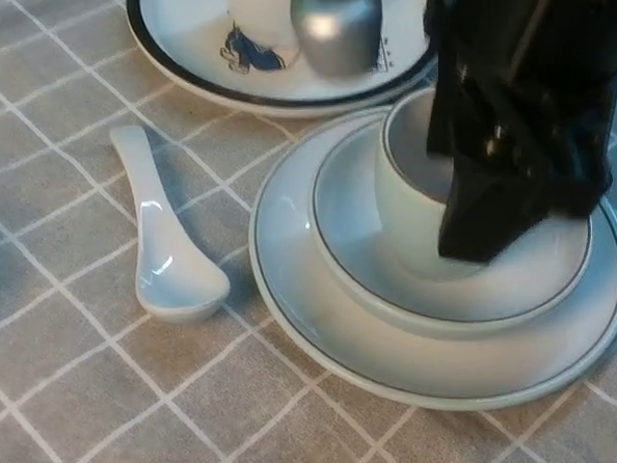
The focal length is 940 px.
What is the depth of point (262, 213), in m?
0.45
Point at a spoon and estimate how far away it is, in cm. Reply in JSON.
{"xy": [180, 278], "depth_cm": 43.1}
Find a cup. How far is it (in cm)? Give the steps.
Pixel: (410, 176)
Endpoints: (393, 105), (440, 280)
Span in pixels = √((440 − 393)² + (280 − 105)²) = 181 px
Physical span ≈ 7.9 cm
Distance from the camera = focal length × physical span / span in pixels = 940 × 7.9 / 181 = 41.0 cm
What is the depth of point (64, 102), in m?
0.51
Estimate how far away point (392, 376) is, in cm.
39.9
